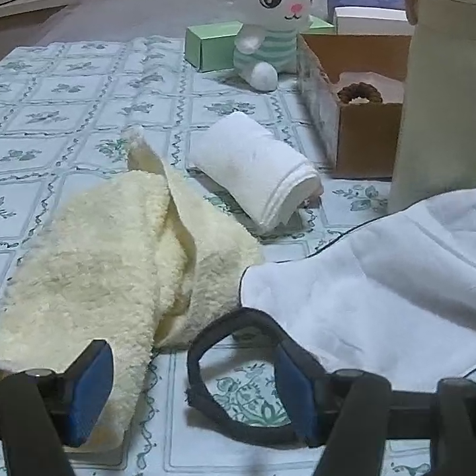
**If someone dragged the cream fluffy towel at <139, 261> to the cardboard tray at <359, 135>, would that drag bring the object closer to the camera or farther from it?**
farther

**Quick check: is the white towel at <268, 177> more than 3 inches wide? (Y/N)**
N

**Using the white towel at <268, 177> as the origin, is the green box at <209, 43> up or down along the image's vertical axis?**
up

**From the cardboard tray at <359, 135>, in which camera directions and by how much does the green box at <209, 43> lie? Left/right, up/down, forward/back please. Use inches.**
4.2 inches left, 6.4 inches up, 9.1 inches forward

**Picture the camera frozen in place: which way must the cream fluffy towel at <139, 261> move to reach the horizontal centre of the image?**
right

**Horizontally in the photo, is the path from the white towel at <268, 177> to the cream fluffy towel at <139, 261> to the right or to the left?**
left

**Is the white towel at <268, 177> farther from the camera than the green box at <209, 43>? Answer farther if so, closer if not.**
closer

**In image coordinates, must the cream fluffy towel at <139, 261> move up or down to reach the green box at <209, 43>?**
up

